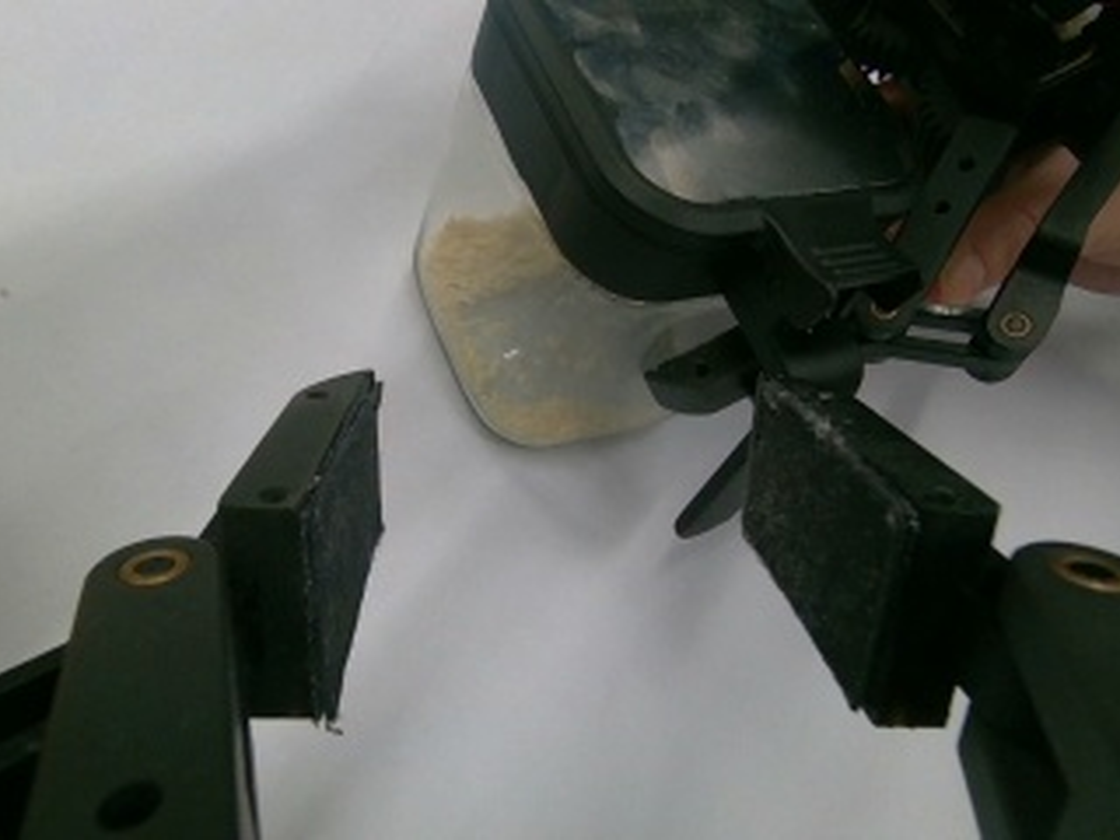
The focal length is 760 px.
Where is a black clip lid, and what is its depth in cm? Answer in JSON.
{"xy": [687, 117], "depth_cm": 12.9}
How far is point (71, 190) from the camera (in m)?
0.19
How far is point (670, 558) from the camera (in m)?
0.19
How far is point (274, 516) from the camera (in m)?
0.07
